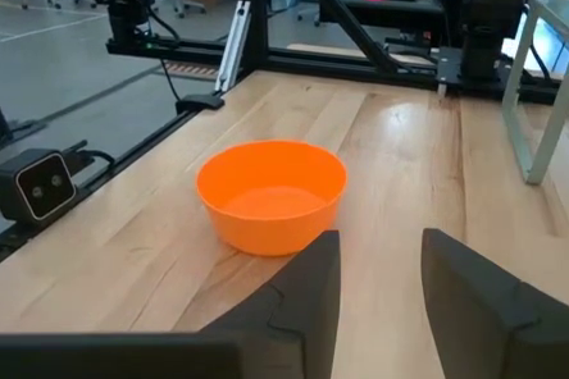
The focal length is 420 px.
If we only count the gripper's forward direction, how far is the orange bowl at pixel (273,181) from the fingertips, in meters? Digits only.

0.266

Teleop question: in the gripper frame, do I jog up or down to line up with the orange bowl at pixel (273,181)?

down

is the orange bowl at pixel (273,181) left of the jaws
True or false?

true

